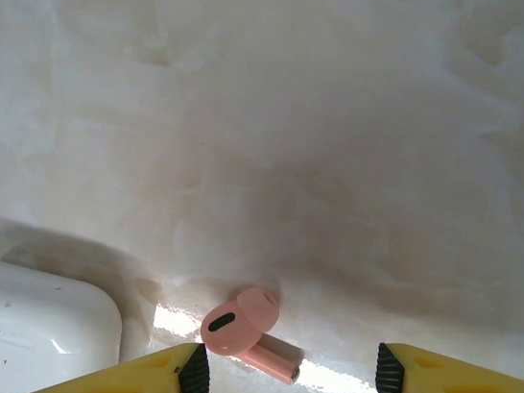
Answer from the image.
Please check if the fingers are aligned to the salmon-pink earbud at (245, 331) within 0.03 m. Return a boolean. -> true
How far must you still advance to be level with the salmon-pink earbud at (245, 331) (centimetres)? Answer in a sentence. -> The along-axis distance from the fingertips to the salmon-pink earbud at (245, 331) works out to 1.4 cm.
